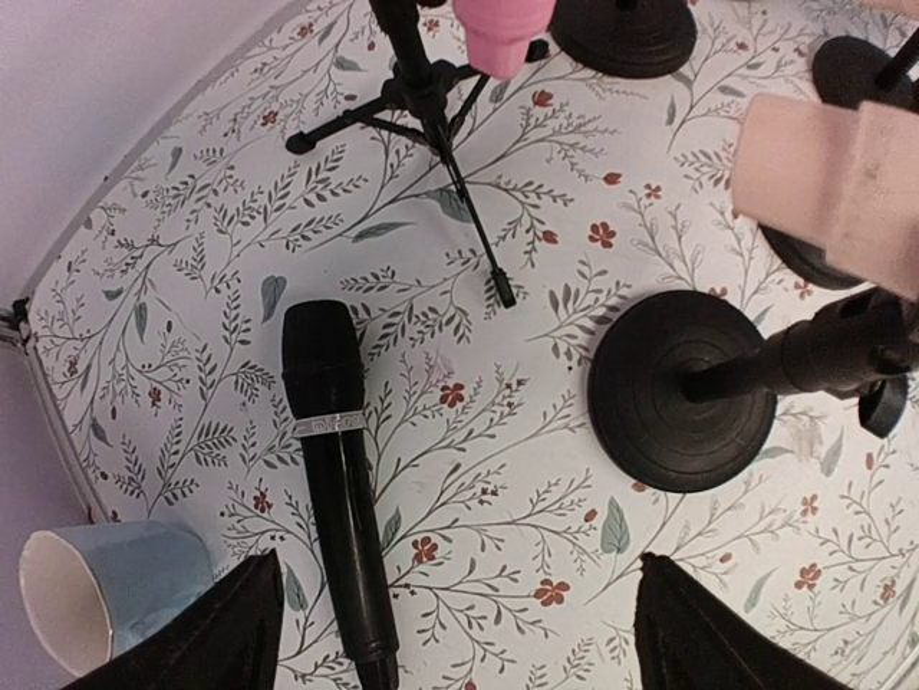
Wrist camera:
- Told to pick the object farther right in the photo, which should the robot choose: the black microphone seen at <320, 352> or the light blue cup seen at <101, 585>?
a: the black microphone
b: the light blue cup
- a
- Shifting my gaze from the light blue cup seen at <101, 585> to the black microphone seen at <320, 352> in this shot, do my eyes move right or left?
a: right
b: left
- a
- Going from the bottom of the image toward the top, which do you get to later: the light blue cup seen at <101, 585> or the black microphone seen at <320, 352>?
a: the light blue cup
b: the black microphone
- b
